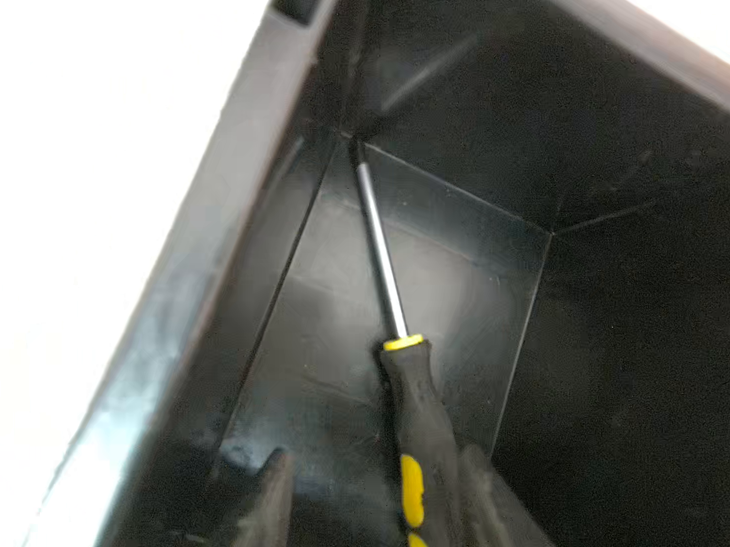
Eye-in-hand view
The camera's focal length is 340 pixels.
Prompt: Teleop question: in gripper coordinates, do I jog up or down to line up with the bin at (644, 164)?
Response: Up

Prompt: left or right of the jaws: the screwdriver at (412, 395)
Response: Right

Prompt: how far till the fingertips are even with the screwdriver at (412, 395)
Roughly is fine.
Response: Roughly 31mm

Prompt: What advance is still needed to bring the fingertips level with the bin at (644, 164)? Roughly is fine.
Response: Roughly 27mm

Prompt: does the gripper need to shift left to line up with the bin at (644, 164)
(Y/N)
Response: N

